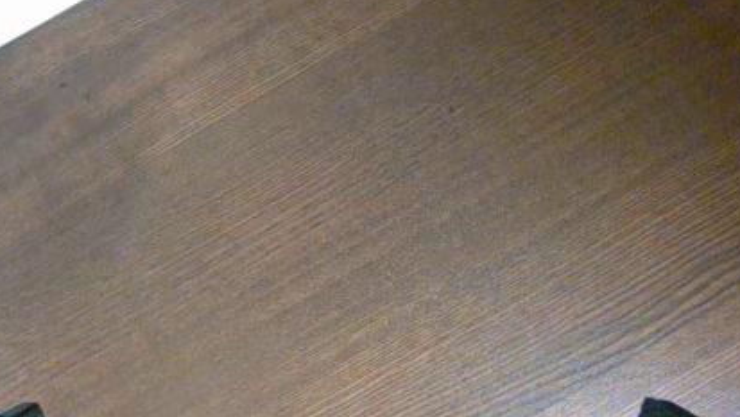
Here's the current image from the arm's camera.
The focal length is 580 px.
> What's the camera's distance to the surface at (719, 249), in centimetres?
Maybe 37.6 centimetres.
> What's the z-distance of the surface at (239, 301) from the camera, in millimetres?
Roughly 379 millimetres from the viewpoint.
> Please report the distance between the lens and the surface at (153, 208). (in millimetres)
Close to 397 millimetres.
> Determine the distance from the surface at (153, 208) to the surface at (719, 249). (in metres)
approx 0.371 metres
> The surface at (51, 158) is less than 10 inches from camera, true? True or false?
false
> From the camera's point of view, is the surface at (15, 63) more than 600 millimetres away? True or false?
false
